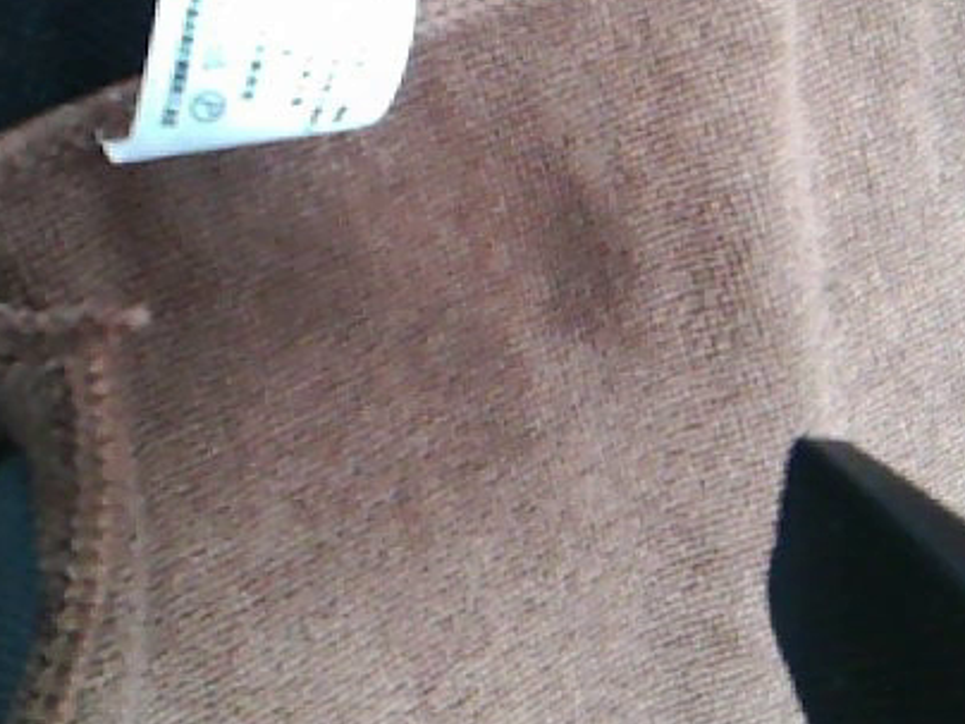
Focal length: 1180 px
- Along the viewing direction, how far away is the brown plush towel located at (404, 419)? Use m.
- 0.140 meters
